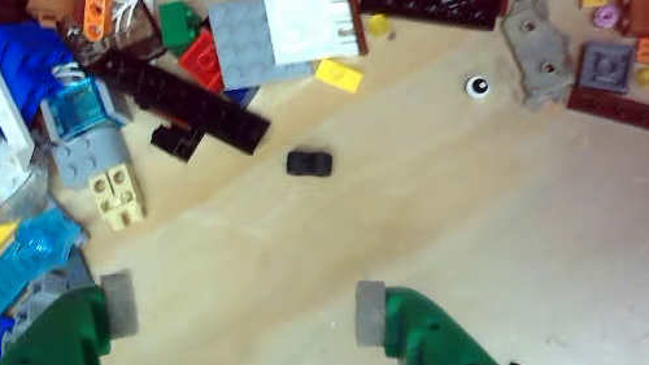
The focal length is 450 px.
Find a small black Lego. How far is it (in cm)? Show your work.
Pixel: (308, 161)
Opposite edges: (285, 161), (332, 164)
Apparent span = √((332 - 285)² + (164 - 161)²) = 47 px
Actual span ≈ 2.3 cm
Depth = focal length · actual span / apparent span = 450 · 2.3 / 47 = 22.0 cm
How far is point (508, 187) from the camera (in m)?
0.211
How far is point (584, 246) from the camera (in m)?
0.206
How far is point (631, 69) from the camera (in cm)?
20.4
